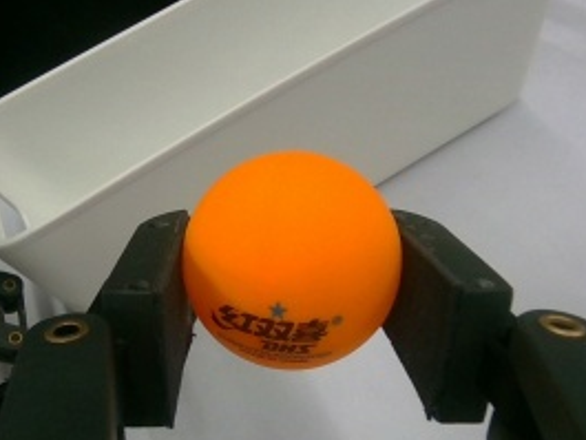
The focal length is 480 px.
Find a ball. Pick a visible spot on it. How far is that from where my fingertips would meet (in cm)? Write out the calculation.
Where the fingertips would meet: at (289, 288), depth ≈ 11.2 cm
Ball: at (293, 246), depth ≈ 8.3 cm
Ahead = object depth − fingertip depth = 8.3 − 11.2 = -2.9 cm
Right of the fingertips ≈ -0.2 cm
Down from the fingertips ≈ -0.9 cm
Distance = √(ahead² + right² + down²) = √((-2.9)² + (-0.2)² + (-0.9)²) = 3.0 cm
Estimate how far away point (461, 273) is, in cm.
7.8
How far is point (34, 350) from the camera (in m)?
0.069
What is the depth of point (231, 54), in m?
0.268
